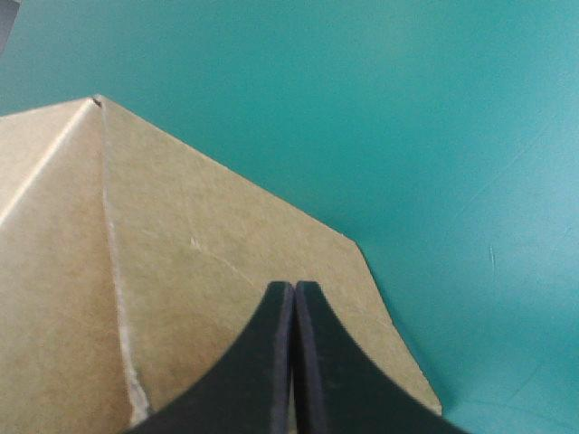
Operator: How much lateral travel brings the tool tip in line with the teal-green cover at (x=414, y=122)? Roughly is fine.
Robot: Taken left-right from the claw, the teal-green cover is located 7 cm to the right.
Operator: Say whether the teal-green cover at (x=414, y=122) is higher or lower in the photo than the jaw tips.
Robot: The teal-green cover at (x=414, y=122) is higher in the photo.
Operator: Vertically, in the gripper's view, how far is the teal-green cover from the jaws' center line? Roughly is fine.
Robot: In the wrist camera image, the vertical offset of the teal-green cover from the gripper's pointing line is 2 cm up.
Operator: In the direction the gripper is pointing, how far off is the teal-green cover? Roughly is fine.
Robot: Along where the gripper points, the separation between its tips and the teal-green cover is 17 cm.
